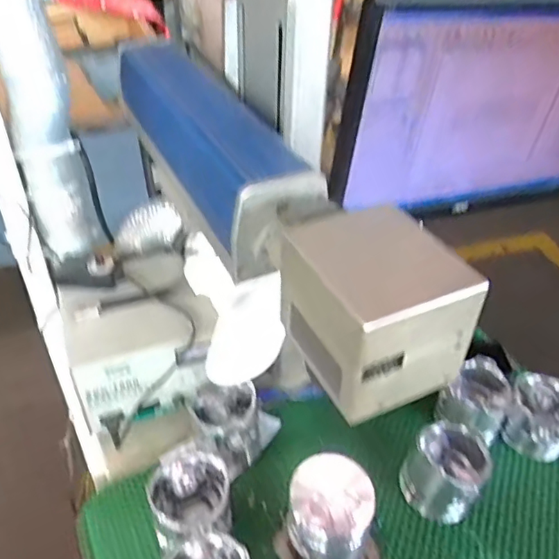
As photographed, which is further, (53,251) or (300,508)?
(53,251)

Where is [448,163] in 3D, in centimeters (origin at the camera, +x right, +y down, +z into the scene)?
(22.9, -15.7, 74.0)

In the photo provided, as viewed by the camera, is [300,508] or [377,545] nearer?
[300,508]

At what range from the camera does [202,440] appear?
70.4 cm

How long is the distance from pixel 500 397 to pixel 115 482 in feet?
1.749

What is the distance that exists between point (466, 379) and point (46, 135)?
66.9cm

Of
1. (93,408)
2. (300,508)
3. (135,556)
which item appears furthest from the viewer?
(93,408)

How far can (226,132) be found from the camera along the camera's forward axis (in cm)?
54.1

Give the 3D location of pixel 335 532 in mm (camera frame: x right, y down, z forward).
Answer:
(57, 259, 561)

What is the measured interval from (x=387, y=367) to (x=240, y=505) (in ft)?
1.335

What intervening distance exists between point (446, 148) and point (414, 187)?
64 millimetres

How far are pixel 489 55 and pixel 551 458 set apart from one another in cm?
53.8

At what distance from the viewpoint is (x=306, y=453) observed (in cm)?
72.7

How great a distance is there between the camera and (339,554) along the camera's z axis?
23.35 inches

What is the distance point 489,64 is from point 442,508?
537 mm

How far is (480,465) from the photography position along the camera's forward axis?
670mm

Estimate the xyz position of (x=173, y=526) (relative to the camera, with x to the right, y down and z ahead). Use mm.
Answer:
(-114, 265, 585)

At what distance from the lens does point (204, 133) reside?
54.6cm

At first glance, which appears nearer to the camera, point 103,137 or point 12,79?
point 12,79

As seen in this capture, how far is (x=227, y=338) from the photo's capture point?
707 millimetres

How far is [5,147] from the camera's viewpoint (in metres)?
0.723

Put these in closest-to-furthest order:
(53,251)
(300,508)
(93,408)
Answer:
1. (300,508)
2. (93,408)
3. (53,251)

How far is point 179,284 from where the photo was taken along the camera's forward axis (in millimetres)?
792
